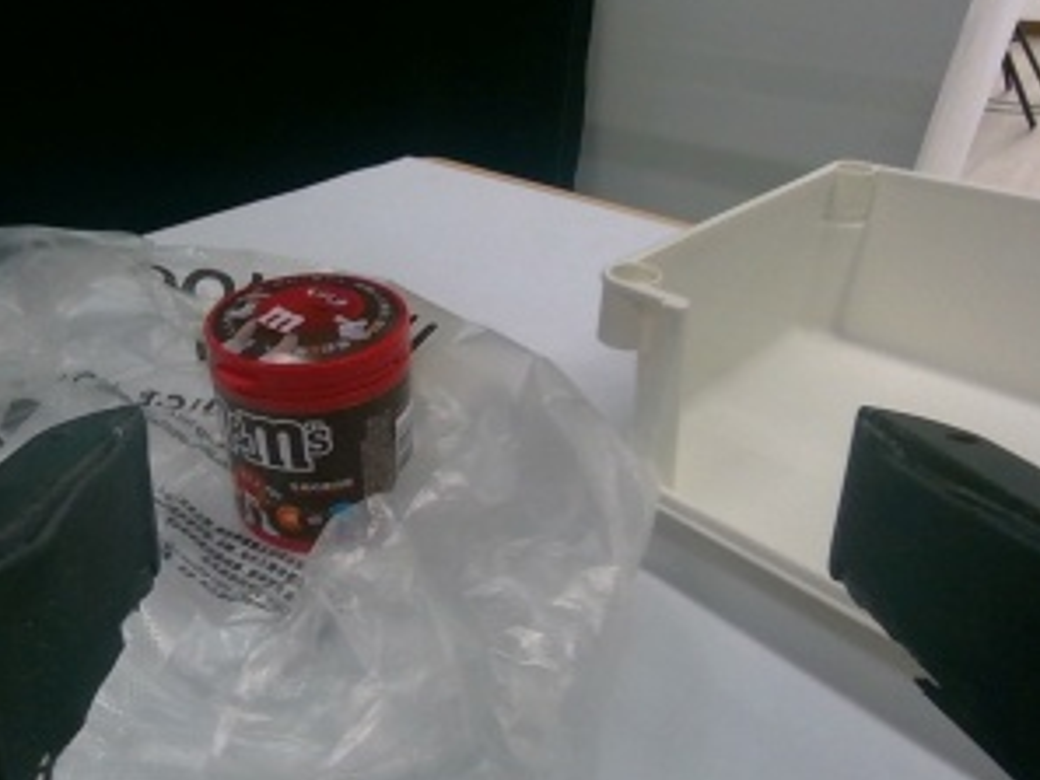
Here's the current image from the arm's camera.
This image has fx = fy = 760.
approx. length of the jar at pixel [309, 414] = 9.3 cm
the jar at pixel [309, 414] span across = 5.8 cm
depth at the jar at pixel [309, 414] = 22.4 cm
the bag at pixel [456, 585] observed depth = 18.2 cm
